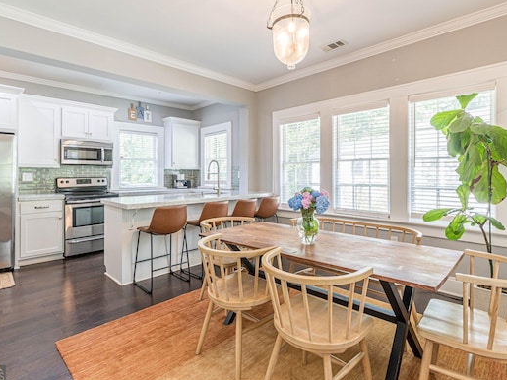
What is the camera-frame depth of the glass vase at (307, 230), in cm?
210.0
